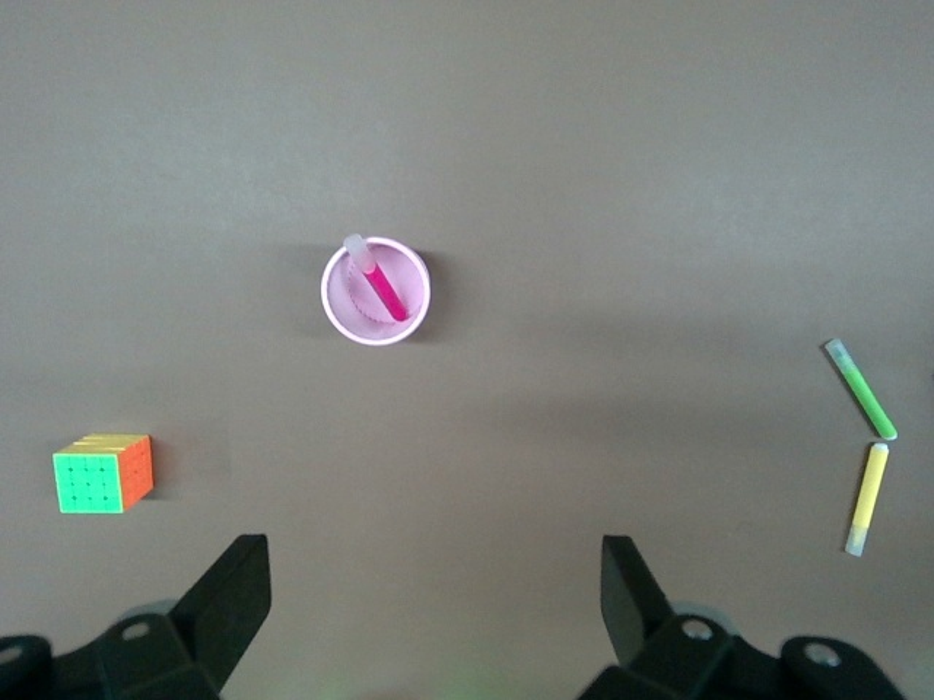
Q1. Depth estimate for the pink marker at (384, 290), please.
A) 24.5 centimetres
B) 48.6 centimetres
C) 190.6 centimetres
D) 96.2 centimetres
A1. B) 48.6 centimetres

Q2. Say whether the arm needs to shift left or right to align with the pink cup at (345, 309).
A) left
B) right
A2. A) left

Q3. Before grasping the pink marker at (384, 290), does the gripper need to go left?
A) Yes
B) No
A3. A) Yes

